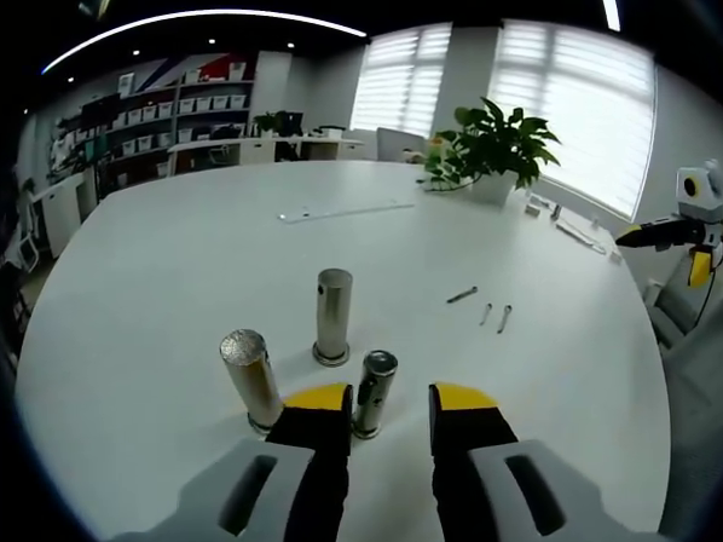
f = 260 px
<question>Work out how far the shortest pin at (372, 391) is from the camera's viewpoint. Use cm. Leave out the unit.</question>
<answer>9.6</answer>
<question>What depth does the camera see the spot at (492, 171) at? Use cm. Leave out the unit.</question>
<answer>67.7</answer>
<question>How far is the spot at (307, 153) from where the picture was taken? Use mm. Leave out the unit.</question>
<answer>3373</answer>
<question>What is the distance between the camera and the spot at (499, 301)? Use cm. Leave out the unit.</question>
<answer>25.6</answer>
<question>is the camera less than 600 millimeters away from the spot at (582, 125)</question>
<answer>no</answer>
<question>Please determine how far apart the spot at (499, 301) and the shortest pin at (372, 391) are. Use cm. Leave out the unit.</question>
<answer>22.1</answer>
